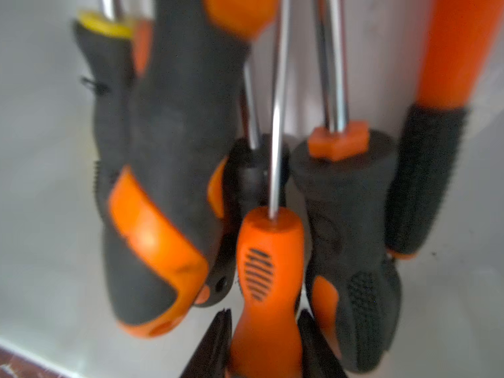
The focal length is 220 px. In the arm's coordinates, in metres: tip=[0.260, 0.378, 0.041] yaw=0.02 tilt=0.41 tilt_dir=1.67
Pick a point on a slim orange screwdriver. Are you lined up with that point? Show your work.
Slim orange screwdriver: pixel (266, 350)
Where the gripper would land: (263, 323)
Error right in the picture ≈ 0.002 m
Error up in the picture ≈ 0.007 m (measured parallel to the ground, though from here the point appears below the landing spot)
Picture right, in the arm's axes = (cos(yaw), sin(yaw)) = (cos(0.02), sin(0.02)) = (1.000, 0.020)
Picture up, in the arm's axes = (-sin(yaw), cos(yaw)) = (-0.020, 1.000)
Move = error right · picture right + error up · picture up = 0.002 · (1.000, 0.020) + 0.007 · (-0.020, 1.000) = (0.002, 0.007) m
Goal = tip + move = (0.260, 0.378) + (0.002, 0.007) = (0.262, 0.385) m
Distance to move = √(0.002² + 0.007²) = 0.007 m
Lined up (within 0.02 m)? 0.007 < 0.02, so yes
